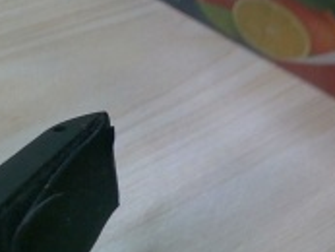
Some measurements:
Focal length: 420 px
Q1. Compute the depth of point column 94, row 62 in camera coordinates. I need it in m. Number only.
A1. 0.164

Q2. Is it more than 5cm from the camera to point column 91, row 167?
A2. Yes.

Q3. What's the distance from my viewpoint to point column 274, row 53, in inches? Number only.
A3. 6.1

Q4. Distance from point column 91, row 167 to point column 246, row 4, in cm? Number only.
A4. 8.6

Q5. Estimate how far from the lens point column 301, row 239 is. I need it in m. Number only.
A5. 0.135

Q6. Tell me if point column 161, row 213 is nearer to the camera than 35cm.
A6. Yes.

